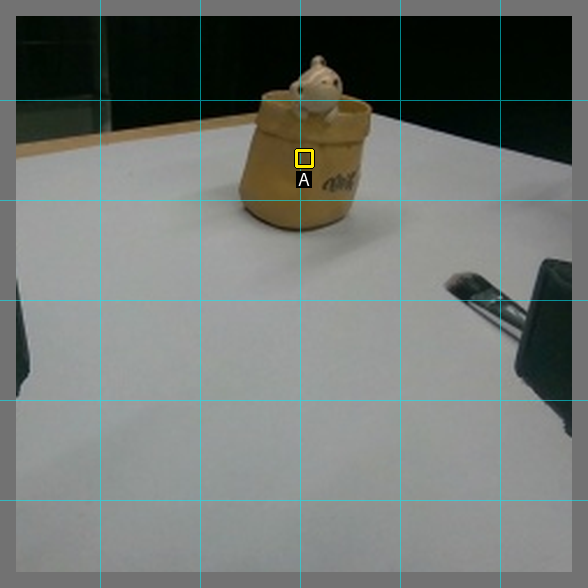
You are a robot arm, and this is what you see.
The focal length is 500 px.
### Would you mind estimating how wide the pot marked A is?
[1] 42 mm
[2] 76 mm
2

